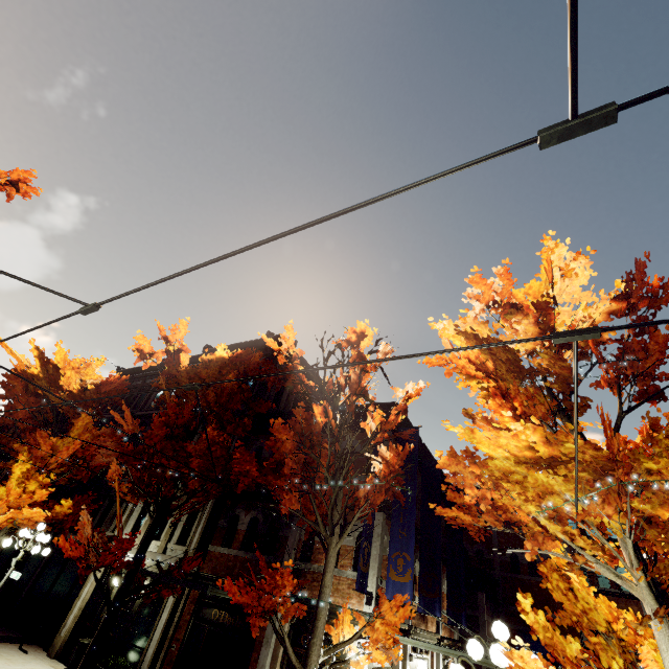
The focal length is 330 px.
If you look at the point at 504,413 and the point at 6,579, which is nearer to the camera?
the point at 504,413

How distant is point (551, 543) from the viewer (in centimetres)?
553

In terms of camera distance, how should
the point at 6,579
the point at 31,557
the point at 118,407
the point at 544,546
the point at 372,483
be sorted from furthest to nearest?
the point at 118,407 → the point at 31,557 → the point at 6,579 → the point at 372,483 → the point at 544,546

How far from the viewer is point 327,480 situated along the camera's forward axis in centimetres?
786

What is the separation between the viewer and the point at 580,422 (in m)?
6.84

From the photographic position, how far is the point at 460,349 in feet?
8.07

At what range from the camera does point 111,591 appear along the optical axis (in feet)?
43.4

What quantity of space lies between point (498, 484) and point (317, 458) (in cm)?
371

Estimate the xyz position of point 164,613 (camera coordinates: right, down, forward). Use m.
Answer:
(-5.83, 9.56, 11.48)

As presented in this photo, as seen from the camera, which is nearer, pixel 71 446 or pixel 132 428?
pixel 132 428

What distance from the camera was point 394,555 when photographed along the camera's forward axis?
32.0 feet

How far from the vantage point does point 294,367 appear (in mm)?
9984

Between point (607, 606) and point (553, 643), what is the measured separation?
1453mm

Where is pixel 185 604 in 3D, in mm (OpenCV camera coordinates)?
(-5208, 9448, 11695)

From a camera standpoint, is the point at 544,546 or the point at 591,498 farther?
the point at 544,546

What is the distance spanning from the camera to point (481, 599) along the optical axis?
1698 centimetres

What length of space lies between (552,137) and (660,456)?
5474mm

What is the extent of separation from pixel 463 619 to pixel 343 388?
12.5 metres

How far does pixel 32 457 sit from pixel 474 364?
17194 millimetres

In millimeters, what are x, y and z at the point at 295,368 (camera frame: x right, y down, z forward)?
(-1171, 1015, 9992)

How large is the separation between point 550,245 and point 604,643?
6.70m

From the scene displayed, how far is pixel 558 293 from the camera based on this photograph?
6781 millimetres

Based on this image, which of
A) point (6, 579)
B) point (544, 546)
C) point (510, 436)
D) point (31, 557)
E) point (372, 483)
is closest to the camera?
point (510, 436)
